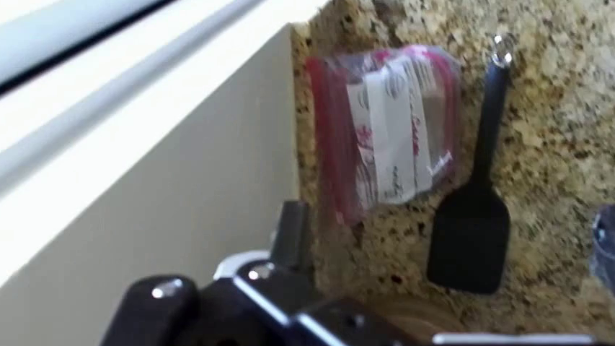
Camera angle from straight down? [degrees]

38

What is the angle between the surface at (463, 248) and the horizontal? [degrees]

4

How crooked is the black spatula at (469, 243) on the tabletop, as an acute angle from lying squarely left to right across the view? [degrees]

87

